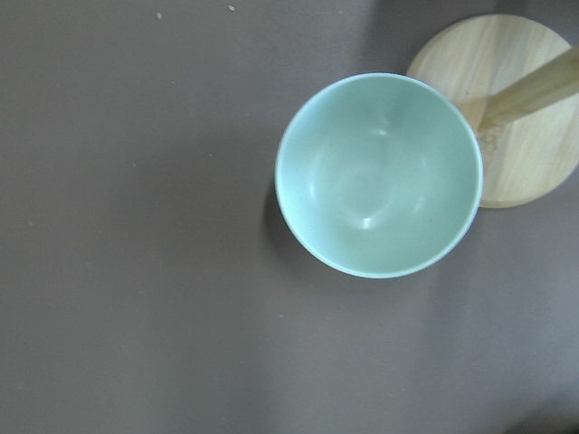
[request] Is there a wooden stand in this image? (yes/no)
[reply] Yes
